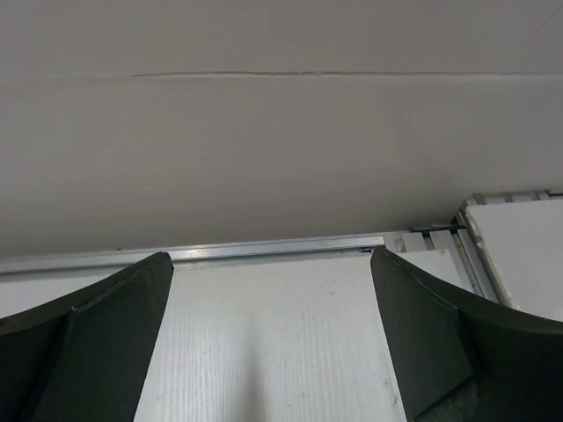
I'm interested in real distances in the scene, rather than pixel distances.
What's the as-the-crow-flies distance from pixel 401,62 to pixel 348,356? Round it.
0.21 meters
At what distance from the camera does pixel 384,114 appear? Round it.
0.25 meters
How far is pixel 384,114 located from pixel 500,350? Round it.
0.22 meters
